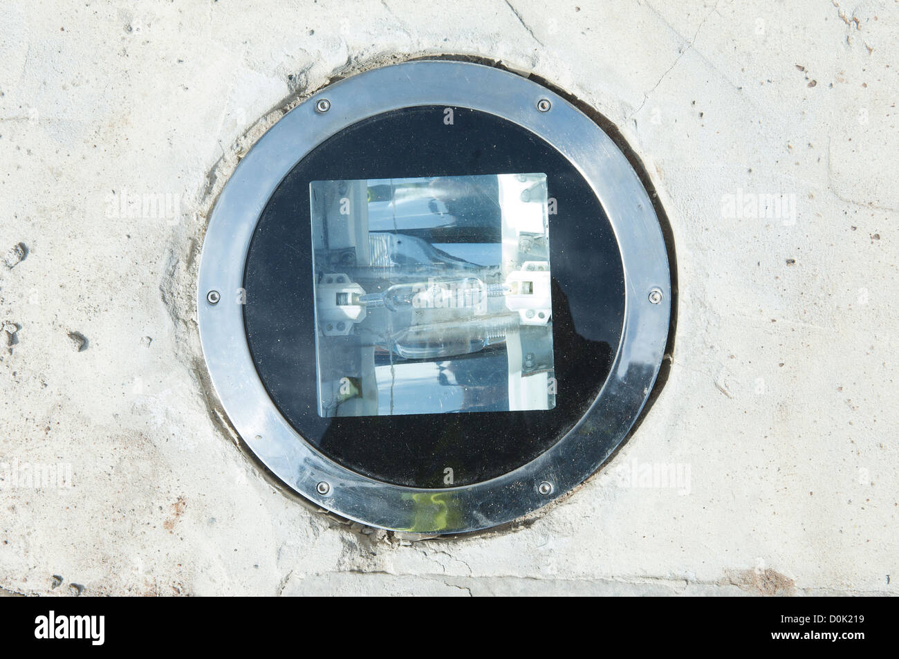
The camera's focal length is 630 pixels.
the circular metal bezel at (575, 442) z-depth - 15 inches
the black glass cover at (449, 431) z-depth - 15 inches
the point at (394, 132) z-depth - 15 inches
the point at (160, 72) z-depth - 15 inches
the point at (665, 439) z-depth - 15 inches
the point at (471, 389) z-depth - 15 inches
